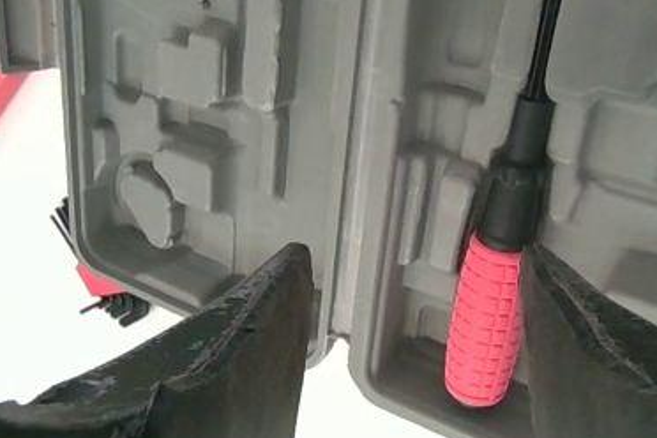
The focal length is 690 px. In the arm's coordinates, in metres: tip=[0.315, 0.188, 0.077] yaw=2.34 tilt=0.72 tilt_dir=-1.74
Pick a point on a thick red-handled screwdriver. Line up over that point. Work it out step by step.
Thick red-handled screwdriver: pixel (484, 331)
Going straight down, the gripper lands at: (492, 193)
Gap right in the image ~ 0.001 m
Gap up in the image ~ -0.041 m
Image right, in the arm's axes = (cos(yaw), sin(yaw)) = (cos(2.34), sin(2.34)) = (-0.696, 0.718)
Image up, in the arm's axes = (-sin(yaw), cos(yaw)) = (-0.718, -0.696)
Move = gap right * image right + gap up * image up = 0.001 * (-0.696, 0.718) + (-0.041) * (-0.718, -0.696) = (0.029, 0.029) m
Target = tip + move = (0.315, 0.188) + (0.029, 0.029) = (0.344, 0.217) m
Distance to move = sqrt(0.029**2 + 0.029**2) = 0.041 m
Lined up to begin with (within 0.02 m)? 0.041 >= 0.02, so no
